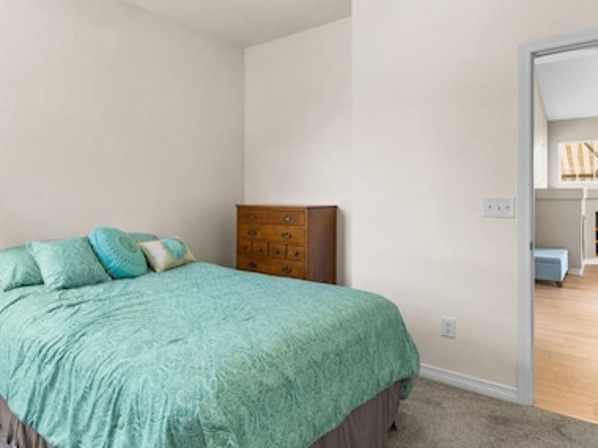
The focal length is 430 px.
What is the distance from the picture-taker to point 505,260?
116 inches

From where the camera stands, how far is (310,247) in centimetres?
365

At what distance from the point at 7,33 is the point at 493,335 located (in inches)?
146

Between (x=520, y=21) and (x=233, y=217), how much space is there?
2.89 m

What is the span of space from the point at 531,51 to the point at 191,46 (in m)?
2.71

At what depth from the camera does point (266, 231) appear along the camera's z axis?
385cm

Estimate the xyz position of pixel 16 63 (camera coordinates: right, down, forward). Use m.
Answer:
(-1.89, -1.08, 2.60)

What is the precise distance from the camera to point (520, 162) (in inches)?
112

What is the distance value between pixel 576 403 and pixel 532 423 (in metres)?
0.48

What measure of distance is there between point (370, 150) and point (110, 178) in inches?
80.4

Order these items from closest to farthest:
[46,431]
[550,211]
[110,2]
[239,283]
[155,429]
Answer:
[155,429] < [46,431] < [239,283] < [110,2] < [550,211]

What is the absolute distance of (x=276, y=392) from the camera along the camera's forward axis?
1.55 m

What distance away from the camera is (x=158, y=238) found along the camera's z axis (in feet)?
12.0

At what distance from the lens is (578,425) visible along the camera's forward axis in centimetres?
268

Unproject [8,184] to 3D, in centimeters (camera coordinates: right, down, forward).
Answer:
(-192, -26, 261)

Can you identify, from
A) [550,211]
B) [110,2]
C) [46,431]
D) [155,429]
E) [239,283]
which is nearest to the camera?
[155,429]

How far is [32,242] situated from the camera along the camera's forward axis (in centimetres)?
256

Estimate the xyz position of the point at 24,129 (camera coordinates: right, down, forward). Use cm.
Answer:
(-187, -64, 267)

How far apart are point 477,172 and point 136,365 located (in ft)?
7.99

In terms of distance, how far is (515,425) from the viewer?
2639 millimetres

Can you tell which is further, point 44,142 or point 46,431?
point 44,142

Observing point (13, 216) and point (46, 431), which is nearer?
point (46, 431)

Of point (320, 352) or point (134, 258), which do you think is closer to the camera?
point (320, 352)
